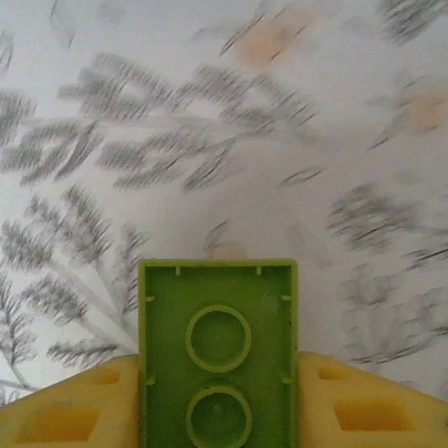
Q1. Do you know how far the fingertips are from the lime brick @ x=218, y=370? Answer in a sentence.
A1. The lime brick @ x=218, y=370 lies roughly 1.4 centimeters from the fingertips.

